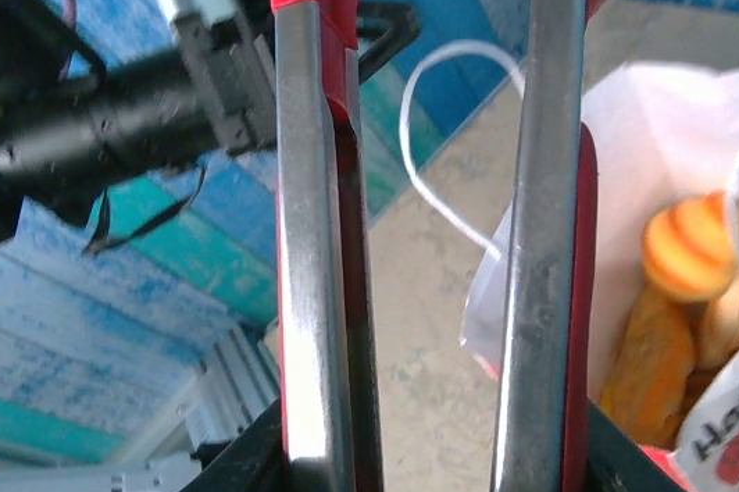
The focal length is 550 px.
Prompt: Taking min over x of the image's centre point and the orange bun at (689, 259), which would be picked, the centre or the object?
Response: the centre

Prompt: Is it false that the orange bun sits left of the photo's centre?
Response: yes

